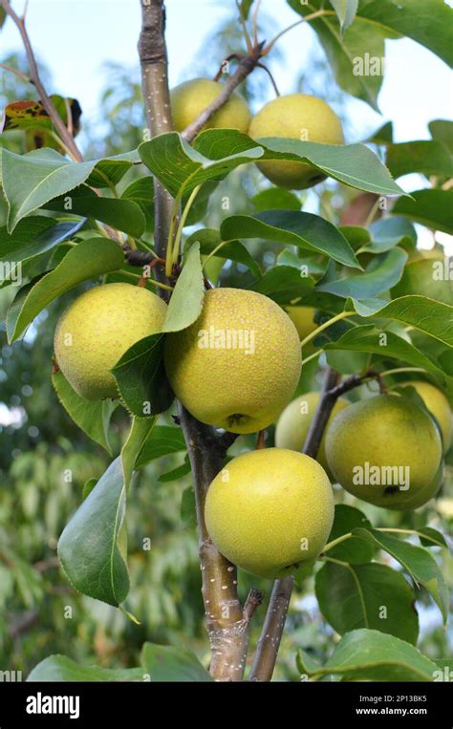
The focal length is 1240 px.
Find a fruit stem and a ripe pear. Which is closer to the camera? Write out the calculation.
Fruit stem: at (183, 224), depth ≈ 79.4 cm
Ripe pear: at (235, 361), depth ≈ 67.9 cm
Depths: 67.9 < 79.4
Answer: ripe pear
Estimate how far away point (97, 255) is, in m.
0.711
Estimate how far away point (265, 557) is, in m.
0.688
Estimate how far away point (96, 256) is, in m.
0.711
